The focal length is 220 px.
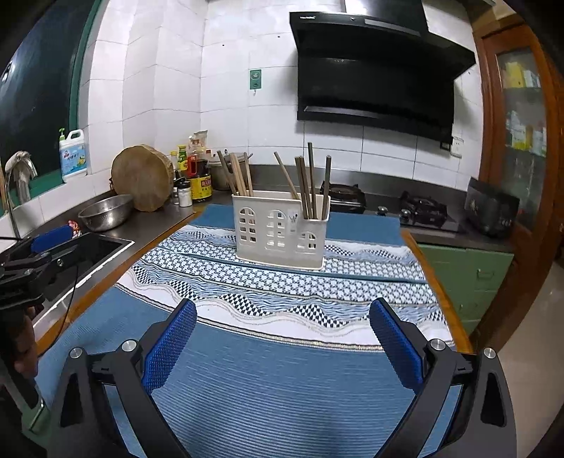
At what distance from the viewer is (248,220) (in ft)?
1.422

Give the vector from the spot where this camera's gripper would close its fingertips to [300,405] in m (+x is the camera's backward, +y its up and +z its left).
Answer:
(-0.071, -0.159, -0.022)

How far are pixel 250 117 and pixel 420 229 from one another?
1.056 m

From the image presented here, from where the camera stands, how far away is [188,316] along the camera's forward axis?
10.0cm

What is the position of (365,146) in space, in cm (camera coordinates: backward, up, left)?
(-105.6, 51.8, -46.5)

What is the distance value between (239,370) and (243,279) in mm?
201

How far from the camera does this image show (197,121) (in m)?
1.124

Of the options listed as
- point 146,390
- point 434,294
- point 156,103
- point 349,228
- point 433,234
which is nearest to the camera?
point 146,390

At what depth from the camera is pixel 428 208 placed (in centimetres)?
85.0

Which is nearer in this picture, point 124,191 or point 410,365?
point 410,365

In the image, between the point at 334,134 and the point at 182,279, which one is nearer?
the point at 182,279

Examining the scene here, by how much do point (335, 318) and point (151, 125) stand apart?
1074 millimetres

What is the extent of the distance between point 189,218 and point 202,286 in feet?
1.439

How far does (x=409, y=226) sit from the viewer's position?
74.0 cm

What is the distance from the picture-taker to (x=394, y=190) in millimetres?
1098

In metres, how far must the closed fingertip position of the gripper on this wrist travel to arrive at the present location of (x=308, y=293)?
0.268

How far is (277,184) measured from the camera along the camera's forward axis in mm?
1235

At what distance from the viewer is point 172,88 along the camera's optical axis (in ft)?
2.704

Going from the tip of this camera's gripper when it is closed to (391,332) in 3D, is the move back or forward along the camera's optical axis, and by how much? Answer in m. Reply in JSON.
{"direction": "back", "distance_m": 0.049}

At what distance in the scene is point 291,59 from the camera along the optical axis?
2.965 feet

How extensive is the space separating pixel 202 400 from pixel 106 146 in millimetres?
1177

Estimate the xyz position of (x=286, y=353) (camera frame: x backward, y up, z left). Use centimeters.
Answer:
(-27.1, -15.7, -0.7)

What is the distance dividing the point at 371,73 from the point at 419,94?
0.280m

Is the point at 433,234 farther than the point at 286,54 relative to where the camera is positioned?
No

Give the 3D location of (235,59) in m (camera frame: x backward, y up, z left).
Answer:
(-0.944, 1.084, 0.272)

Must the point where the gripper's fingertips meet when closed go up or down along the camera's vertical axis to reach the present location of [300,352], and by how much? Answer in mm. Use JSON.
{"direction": "down", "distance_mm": 120}

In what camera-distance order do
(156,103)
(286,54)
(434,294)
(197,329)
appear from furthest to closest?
1. (286,54)
2. (156,103)
3. (434,294)
4. (197,329)
